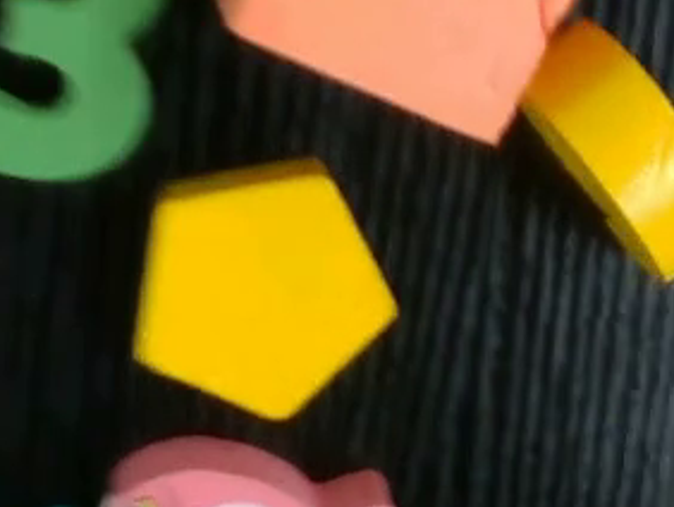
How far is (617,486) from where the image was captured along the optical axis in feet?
0.667

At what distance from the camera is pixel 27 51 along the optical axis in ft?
0.585

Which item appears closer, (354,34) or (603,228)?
(354,34)

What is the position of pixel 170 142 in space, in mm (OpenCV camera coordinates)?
(-21, -14, 185)

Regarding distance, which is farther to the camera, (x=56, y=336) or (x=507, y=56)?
(x=56, y=336)

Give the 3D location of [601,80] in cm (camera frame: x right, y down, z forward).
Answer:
(3.0, -2.0, 17.3)

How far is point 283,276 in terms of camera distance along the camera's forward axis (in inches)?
7.28

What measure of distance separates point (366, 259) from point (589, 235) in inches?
1.20

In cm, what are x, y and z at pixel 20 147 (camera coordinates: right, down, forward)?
(-4.0, -1.3, 17.9)

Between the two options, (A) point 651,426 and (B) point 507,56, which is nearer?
(B) point 507,56

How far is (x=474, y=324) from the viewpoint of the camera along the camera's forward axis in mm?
195

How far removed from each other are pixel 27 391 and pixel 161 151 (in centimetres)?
3.7

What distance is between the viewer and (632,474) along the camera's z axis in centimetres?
20.3

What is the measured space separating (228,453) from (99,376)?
20 millimetres

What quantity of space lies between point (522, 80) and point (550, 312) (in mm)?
49

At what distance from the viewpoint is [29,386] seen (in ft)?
0.623

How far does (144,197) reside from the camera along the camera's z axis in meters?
0.186

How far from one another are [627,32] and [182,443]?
0.258 feet

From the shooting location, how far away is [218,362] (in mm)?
187

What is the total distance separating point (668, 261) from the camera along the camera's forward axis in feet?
0.591

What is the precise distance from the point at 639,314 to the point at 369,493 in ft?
0.141
